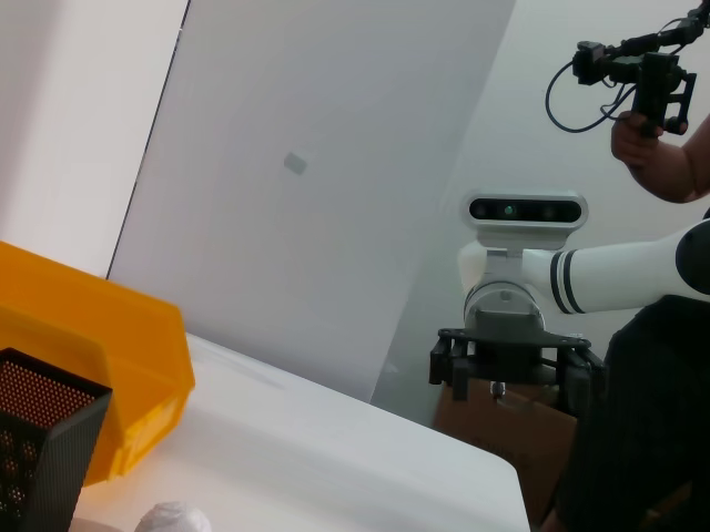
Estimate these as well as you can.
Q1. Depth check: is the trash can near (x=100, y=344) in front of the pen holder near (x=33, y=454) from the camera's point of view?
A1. No.

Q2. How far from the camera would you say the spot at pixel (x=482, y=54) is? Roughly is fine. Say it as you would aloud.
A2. Thirty-four inches.

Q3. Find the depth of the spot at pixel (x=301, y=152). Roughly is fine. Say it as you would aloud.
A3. Thirty-five inches.

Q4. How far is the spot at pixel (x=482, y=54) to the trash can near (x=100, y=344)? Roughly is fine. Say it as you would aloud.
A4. Twenty-four inches.

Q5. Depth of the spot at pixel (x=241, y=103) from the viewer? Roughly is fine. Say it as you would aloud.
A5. Thirty-five inches.

